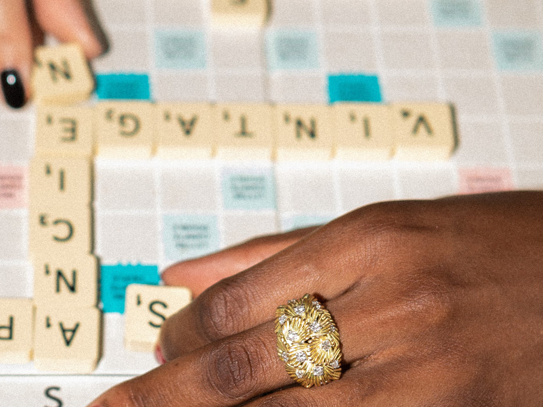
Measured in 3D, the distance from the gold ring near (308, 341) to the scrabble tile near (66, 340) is 8cm.
